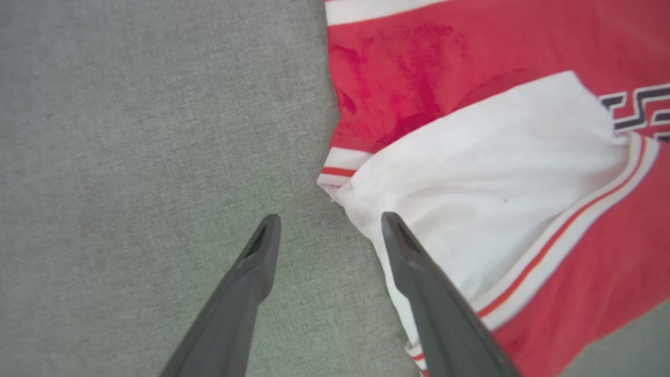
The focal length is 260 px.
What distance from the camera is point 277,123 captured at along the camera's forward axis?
0.152 meters

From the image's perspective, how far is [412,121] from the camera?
0.486ft

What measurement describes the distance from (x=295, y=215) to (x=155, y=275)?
92 millimetres

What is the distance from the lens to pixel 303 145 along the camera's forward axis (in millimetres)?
151

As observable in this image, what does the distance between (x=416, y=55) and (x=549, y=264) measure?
5.85 inches

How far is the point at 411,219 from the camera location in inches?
5.71

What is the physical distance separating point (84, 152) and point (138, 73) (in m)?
0.060

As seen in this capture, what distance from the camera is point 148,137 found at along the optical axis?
6.04 inches

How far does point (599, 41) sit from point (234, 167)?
9.66 inches

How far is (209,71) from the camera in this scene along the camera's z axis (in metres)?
0.154

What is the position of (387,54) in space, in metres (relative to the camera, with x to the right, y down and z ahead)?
(0.031, -0.075, 0.151)

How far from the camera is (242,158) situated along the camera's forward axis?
15.1 cm

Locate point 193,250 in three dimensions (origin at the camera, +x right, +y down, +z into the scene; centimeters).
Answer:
(-8.3, 4.1, 15.1)

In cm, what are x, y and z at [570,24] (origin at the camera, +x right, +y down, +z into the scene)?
(15.3, -10.2, 15.7)

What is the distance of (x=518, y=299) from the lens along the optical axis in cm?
14.8

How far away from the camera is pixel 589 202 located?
152mm

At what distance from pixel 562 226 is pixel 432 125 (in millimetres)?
104

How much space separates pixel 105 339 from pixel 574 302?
0.954ft
